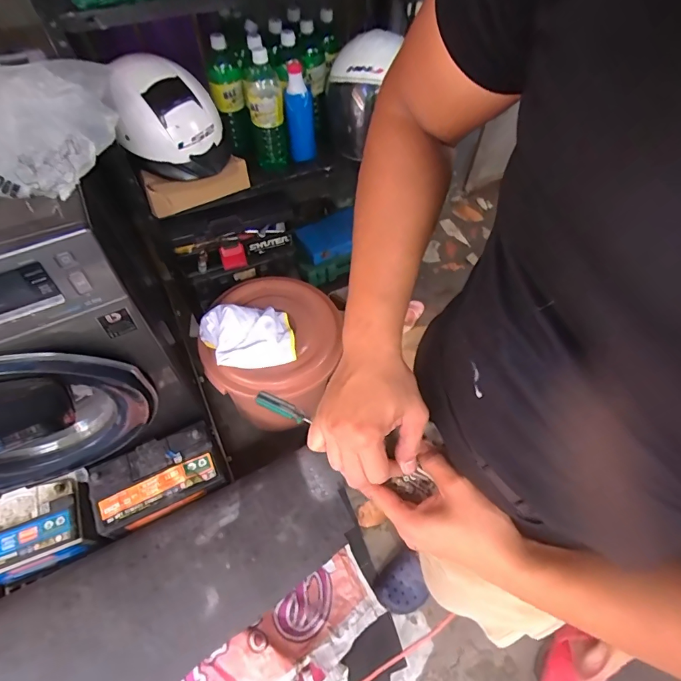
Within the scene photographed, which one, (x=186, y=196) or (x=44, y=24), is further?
(x=186, y=196)

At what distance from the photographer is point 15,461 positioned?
897 millimetres

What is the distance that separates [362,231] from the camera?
0.394 m

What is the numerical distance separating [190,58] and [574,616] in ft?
3.594

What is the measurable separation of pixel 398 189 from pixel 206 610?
91.4cm

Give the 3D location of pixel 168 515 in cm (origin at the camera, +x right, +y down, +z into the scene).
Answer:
(-43.8, 44.5, 104.3)

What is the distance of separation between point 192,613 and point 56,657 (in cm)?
27.1

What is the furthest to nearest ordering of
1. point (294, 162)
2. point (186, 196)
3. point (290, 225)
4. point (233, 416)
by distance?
1. point (233, 416)
2. point (290, 225)
3. point (294, 162)
4. point (186, 196)

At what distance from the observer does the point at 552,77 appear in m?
0.216

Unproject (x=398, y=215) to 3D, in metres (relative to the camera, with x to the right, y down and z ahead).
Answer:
(0.054, -0.115, 0.379)

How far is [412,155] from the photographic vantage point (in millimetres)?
359

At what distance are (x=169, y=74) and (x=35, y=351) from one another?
598 mm

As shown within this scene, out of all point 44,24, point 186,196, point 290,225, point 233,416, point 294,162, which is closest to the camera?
point 44,24

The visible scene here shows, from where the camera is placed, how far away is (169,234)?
3.406 feet

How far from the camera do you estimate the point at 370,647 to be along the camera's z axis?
3.355 ft

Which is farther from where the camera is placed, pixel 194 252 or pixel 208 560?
pixel 194 252

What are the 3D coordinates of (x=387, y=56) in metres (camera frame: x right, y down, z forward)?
(0.101, -0.612, 0.883)

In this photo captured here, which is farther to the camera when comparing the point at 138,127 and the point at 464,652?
the point at 464,652

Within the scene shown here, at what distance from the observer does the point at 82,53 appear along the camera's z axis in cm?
70.7

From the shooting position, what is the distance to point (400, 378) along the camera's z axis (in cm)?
37.7

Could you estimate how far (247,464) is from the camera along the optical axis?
129.9cm

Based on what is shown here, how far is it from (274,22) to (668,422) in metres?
1.081

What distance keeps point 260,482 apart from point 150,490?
26.6 cm
